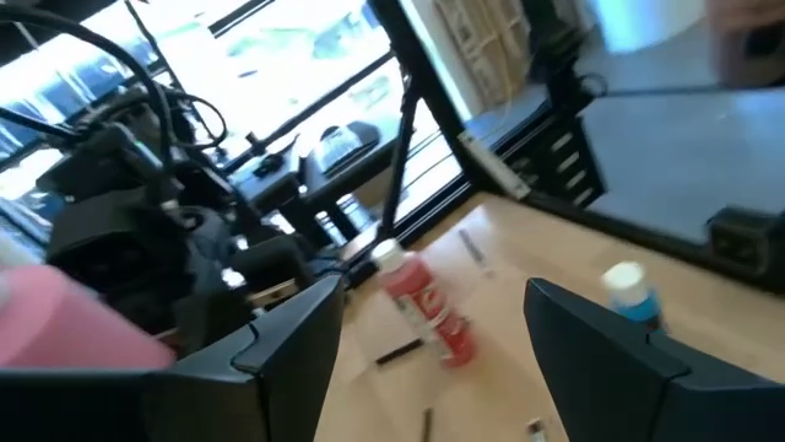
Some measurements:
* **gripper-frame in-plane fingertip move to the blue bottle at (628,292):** 161 millimeters right / 91 millimeters down
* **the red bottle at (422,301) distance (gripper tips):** 295 millimeters
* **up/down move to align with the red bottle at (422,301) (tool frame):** 153 millimeters down
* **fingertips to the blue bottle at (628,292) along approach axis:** 161 millimeters
